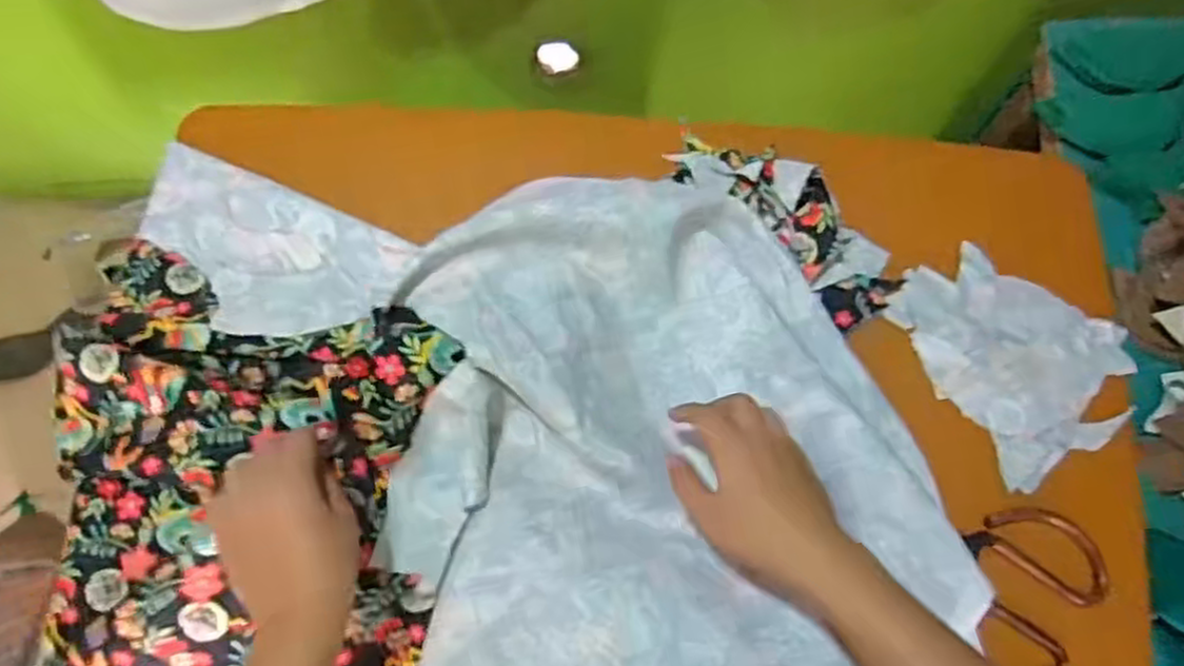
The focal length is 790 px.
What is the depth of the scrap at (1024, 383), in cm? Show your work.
Edges: (961, 243), (1111, 439)
Real size: about 18.8 cm
Size in the image = sqrt((1111 - 961)^2 + (439 - 243)^2) = 247 px
Depth = focal length * real size / size in the image = 790 * 18.8 / 247 = 60.1 cm
